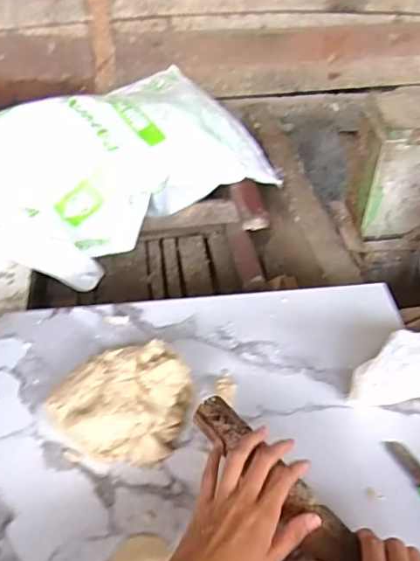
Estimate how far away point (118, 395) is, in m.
0.490
